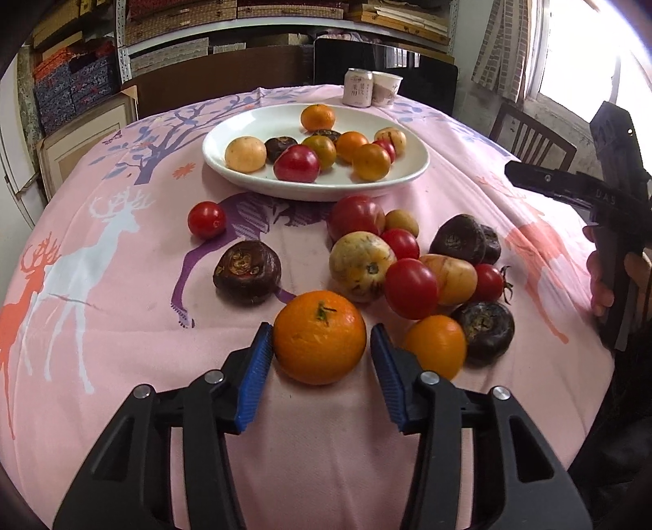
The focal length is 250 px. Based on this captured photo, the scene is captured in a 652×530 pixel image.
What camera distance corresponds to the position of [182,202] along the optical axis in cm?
21.5

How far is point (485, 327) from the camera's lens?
0.405ft

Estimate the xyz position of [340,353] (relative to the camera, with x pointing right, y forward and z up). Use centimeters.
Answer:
(0.7, 9.9, -3.5)

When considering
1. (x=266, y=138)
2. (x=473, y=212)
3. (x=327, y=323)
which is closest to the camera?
(x=327, y=323)

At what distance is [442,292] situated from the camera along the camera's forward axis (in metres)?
0.130

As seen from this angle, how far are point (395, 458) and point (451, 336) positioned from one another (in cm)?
6.7

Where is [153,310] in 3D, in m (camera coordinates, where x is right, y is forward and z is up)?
(-0.113, 0.138, -0.028)

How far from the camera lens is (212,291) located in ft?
0.504

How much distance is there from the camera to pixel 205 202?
0.569ft

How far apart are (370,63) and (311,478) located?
3.064 m

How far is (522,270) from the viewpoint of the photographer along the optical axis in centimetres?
17.7

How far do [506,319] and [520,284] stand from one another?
0.244ft

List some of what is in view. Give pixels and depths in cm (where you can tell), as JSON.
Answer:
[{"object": "white oval plate", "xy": [261, 179], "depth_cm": 17.6}, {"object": "large orange", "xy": [320, 337], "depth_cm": 9.8}, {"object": "water chestnut", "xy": [247, 272]}, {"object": "cherry tomato", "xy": [207, 219], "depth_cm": 16.9}]

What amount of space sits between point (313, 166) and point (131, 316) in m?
0.183

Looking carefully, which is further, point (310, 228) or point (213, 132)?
point (213, 132)

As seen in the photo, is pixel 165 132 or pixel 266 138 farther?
pixel 165 132

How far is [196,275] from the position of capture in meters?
0.161

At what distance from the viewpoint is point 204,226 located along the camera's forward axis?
0.553ft
